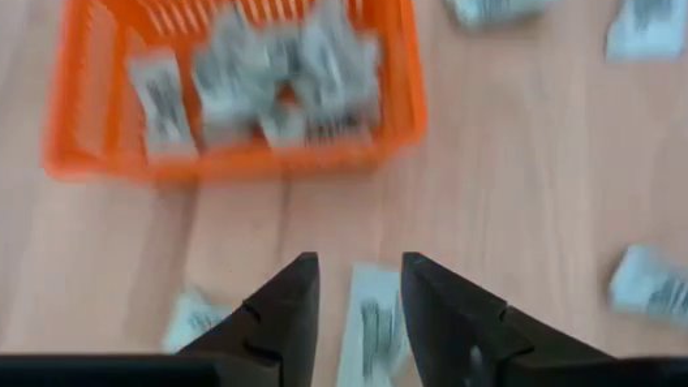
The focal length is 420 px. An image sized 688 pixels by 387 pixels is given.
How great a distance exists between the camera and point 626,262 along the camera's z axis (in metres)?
0.186

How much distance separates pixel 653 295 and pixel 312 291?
0.539 feet

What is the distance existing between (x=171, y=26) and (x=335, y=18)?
9.6 cm

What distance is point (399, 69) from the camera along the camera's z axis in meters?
0.170

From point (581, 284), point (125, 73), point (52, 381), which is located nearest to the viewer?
point (52, 381)

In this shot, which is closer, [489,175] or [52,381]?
[52,381]

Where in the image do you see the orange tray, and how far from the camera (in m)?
(407, 116), 0.161 m

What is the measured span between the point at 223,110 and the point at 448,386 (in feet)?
0.561

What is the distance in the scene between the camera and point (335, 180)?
0.210 m

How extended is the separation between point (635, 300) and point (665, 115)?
0.090m

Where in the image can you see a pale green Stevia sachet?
(370,339)

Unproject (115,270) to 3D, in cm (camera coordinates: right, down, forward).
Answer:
(-11.7, 3.9, 20.6)

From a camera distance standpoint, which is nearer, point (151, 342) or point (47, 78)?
point (151, 342)

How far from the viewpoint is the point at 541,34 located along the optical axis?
0.728 ft

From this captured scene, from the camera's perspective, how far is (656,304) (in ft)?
0.581

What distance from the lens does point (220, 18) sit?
0.219m

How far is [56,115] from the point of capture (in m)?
0.169

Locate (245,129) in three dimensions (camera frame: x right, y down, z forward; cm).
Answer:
(-4.9, -3.2, 20.8)

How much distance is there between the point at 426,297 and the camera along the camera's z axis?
87mm
